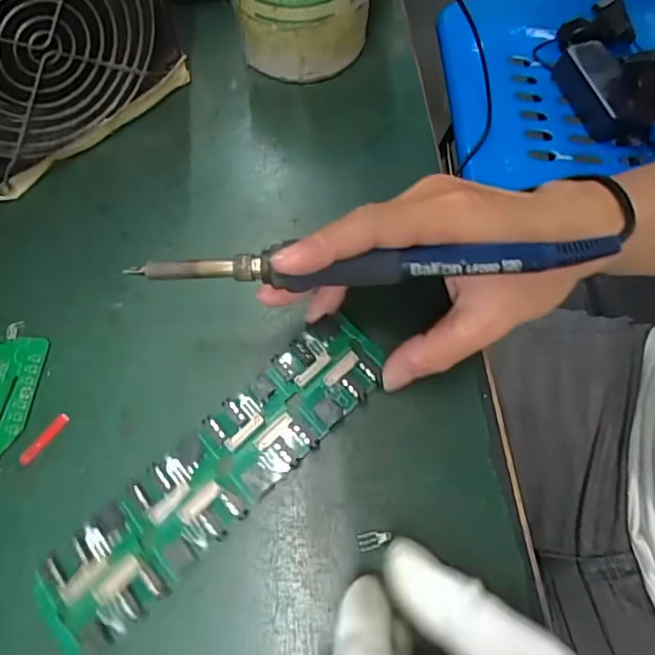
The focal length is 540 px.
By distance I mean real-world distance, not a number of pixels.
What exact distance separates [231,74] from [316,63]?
0.207 ft

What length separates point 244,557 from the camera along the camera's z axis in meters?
0.25

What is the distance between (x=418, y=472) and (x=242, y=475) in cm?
8.1

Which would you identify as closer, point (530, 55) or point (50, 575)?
point (50, 575)

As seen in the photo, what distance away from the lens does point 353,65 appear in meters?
0.34

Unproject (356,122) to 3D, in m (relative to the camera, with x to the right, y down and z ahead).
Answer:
(0.018, -0.135, 0.334)

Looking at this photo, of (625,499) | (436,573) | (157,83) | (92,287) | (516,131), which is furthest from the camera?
(516,131)

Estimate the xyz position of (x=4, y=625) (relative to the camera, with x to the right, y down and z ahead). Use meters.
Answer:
(-0.136, 0.122, 0.240)

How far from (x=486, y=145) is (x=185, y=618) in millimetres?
611

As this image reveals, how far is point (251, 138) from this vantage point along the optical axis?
32.7cm

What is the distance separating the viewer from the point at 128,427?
10.47 inches

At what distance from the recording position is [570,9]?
0.76 meters

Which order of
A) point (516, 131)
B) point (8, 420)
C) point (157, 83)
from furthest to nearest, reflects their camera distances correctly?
point (516, 131), point (157, 83), point (8, 420)

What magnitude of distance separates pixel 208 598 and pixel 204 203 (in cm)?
20.1

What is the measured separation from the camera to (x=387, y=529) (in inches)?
9.89

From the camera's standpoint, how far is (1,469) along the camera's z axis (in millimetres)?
260

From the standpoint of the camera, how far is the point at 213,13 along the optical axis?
368mm

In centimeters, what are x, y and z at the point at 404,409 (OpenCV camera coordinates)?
(3.7, 3.7, 27.2)

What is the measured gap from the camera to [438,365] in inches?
10.05

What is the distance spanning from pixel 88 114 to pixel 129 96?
2.9 centimetres

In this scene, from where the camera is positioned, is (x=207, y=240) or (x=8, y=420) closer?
(x=8, y=420)

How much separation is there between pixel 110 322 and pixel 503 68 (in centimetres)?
68.8

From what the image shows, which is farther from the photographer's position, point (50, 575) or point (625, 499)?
point (625, 499)
